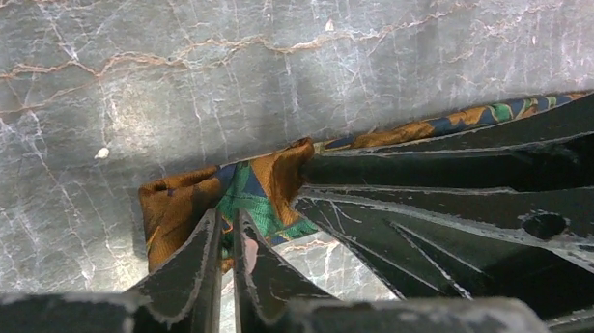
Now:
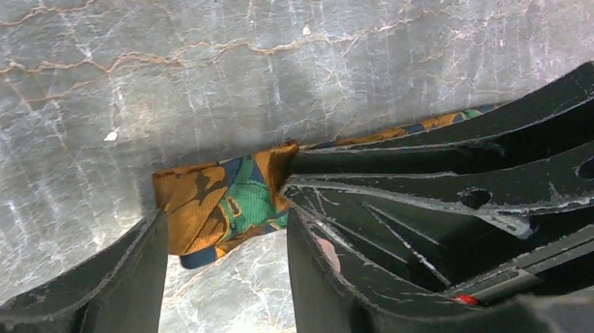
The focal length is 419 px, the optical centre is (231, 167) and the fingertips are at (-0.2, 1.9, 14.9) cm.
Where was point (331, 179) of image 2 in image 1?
[353, 191]
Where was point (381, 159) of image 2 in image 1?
[414, 165]
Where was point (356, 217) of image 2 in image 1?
[382, 238]
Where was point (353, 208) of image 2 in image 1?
[379, 228]
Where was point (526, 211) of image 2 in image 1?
out of view
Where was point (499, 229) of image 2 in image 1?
[577, 266]
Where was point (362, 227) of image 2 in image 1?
[389, 249]
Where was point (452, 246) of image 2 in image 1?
[501, 278]
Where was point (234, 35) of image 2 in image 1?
[248, 31]
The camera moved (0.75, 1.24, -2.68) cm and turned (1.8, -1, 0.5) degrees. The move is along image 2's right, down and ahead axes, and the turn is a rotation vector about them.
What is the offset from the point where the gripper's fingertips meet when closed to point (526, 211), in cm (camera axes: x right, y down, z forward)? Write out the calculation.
In image 1: out of view, so can't triangulate
Estimated depth: about 12.9 cm
Right of the camera = (x - centre x) * depth / focal length = (526 - 231) * 12.9 / 419 = 9.1 cm
Down from the camera = (y - centre y) * depth / focal length = (211 - 167) * 12.9 / 419 = 1.4 cm
Offset = (right, down, depth) - fingertips = (9.1, 1.4, 12.9) - (-0.2, 1.9, 14.9) = (9.3, -0.5, -2.0) cm
Between the fingers? no
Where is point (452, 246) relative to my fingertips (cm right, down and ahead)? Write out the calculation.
In image 1: (501, 278)
Lens distortion: small
With the camera's turn undone = (501, 278) rotated by (-1.8, 1, -0.5) degrees = (515, 291)
Parallax in x = 515 - 452 = 63 px
Pixels from centre = 515 - 231 = 284 px
Depth = (focal length * move right - pixels from centre * move ahead) / parallax = (419 * 0.75 - 284 * (-2.68)) / 63 = (314.25 - (-761.12)) / 63 = 1075.37 / 63 = 17.1 cm
Right of the camera = (x - centre x) * depth / focal length = (452 - 231) * 17.1 / 419 = 9.0 cm
Down from the camera = (y - centre y) * depth / focal length = (246 - 167) * 17.1 / 419 = 3.2 cm
Offset = (right, down, depth) - fingertips = (9.0, 3.2, 17.1) - (-0.2, 1.9, 14.9) = (9.2, 1.3, 2.2) cm
Between the fingers? no
